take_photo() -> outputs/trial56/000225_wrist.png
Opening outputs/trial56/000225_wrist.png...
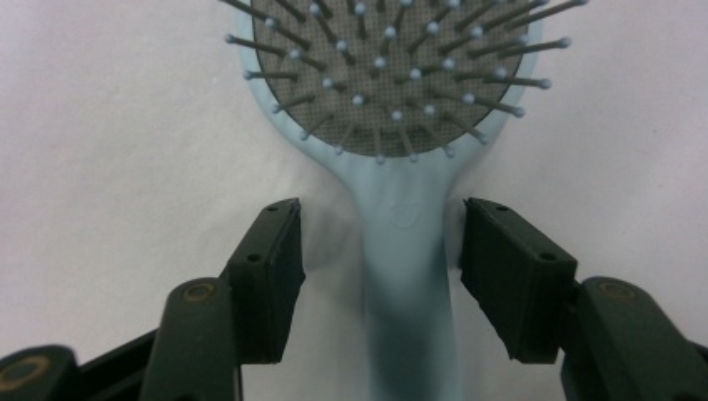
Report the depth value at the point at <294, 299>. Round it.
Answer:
9 cm
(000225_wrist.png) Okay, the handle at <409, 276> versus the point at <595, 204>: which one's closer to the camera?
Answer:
The handle at <409, 276>
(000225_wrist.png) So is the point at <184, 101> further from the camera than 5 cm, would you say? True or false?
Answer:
True
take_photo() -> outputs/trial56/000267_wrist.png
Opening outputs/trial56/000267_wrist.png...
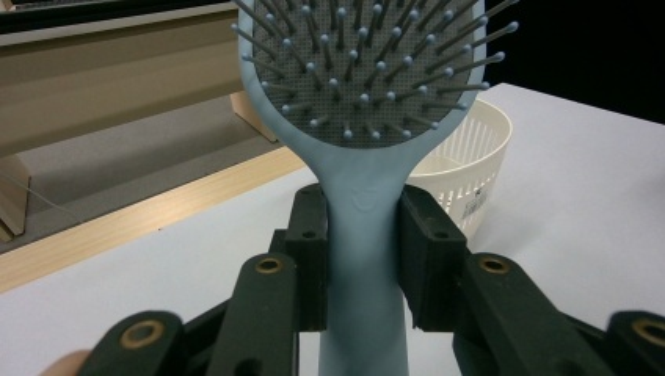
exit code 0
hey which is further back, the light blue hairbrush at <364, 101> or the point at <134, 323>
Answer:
The light blue hairbrush at <364, 101>
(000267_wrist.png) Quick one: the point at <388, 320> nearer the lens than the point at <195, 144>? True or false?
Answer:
True
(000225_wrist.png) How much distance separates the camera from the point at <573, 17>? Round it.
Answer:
10 cm
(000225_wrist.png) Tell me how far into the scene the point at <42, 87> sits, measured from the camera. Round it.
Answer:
11 cm
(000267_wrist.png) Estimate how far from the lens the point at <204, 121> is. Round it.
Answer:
215 cm
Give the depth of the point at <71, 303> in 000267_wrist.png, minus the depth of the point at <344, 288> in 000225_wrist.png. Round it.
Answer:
16 cm
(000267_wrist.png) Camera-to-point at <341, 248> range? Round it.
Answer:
9 cm
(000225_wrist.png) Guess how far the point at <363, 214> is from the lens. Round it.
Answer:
9 cm
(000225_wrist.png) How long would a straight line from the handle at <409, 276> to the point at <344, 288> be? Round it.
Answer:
4 cm
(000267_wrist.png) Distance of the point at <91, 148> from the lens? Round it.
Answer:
194 cm
